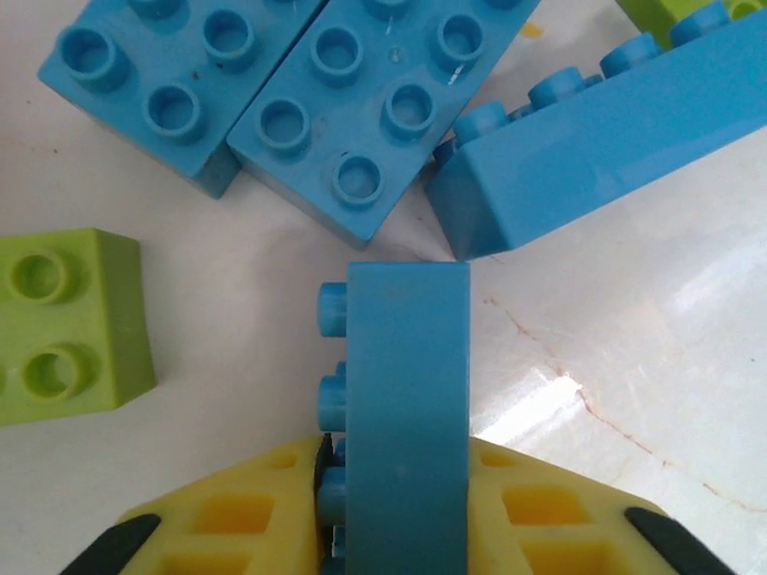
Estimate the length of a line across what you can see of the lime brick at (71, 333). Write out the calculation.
Actual size ~ 3.1 cm
Edges: (61, 232), (79, 413)
Apparent size = sqrt((79 - 61)**2 + (413 - 232)**2) = 182 px
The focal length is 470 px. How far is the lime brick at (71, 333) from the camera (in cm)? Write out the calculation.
Distance = focal length * actual size / apparent size = 470 * 3.1 / 182 = 8.0 cm
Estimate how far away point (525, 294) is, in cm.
10.8
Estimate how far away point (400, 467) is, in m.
0.070
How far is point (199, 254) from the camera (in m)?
0.100
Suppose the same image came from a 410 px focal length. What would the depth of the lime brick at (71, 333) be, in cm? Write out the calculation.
Distance = focal length * actual size / apparent size = 410 * 3.1 / 182 = 7.0 cm
